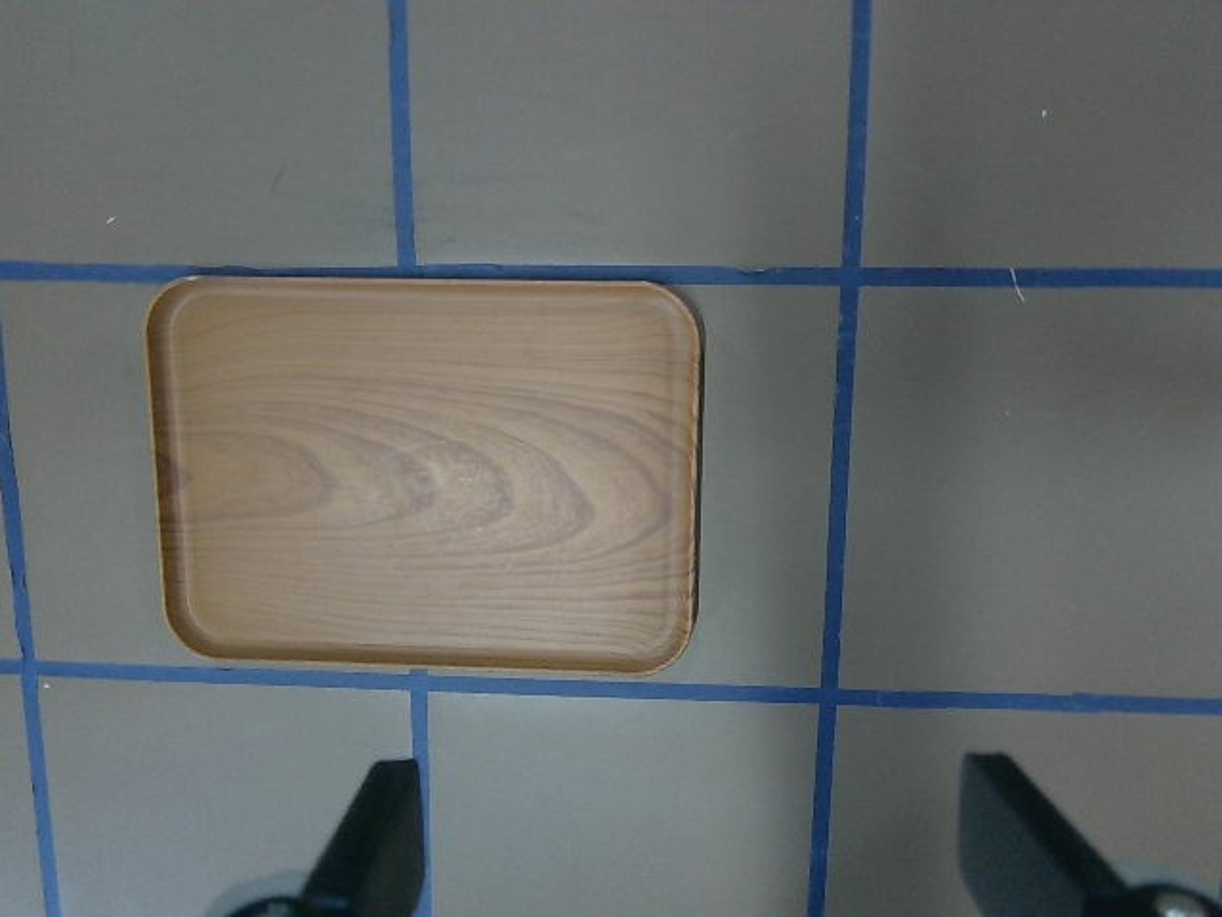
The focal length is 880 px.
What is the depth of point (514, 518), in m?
0.50
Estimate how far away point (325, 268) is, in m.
0.48
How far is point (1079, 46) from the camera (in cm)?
44.7
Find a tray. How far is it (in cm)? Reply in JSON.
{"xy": [417, 472], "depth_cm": 49.9}
